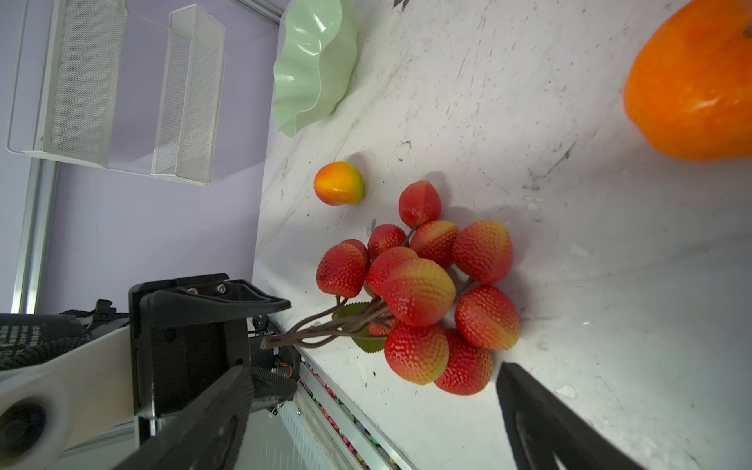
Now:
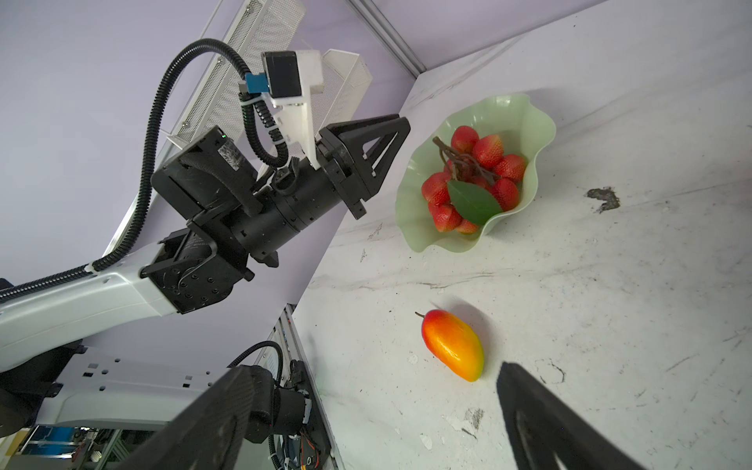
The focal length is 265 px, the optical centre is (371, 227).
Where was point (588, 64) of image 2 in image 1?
out of view
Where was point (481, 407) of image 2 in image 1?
[374, 217]
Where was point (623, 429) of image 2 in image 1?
[445, 142]
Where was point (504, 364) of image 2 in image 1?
on the gripper
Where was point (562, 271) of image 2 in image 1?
[393, 73]
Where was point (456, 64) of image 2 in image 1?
out of view
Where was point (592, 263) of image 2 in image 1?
[406, 50]
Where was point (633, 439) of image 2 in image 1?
[451, 143]
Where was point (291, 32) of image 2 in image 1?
[120, 7]
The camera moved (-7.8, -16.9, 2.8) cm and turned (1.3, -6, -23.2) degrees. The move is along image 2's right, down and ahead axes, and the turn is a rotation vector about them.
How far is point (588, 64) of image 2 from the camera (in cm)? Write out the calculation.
Same point in image 1: out of view, so can't triangulate
Depth ~ 34.2 cm
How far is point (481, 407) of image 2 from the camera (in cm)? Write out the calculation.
Same point in image 1: (374, 217)
Lens distortion: small, but non-square pixels can throw off triangulation
Depth ~ 27.3 cm
